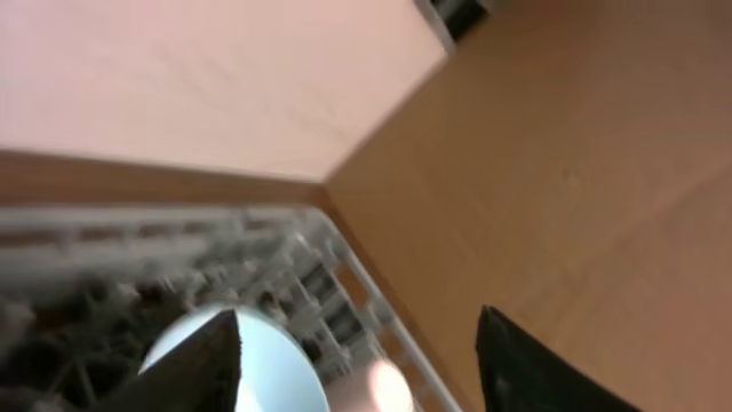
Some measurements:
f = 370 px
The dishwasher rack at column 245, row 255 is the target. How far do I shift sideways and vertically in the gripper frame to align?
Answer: Go 5.2 inches to the left and 6.1 inches down.
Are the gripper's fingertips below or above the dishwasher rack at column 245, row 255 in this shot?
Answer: The gripper's fingertips appear below the dishwasher rack at column 245, row 255 in the shot.
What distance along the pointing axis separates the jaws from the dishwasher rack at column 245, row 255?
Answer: That'd be 11.1 inches.
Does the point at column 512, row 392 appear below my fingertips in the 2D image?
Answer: Yes.
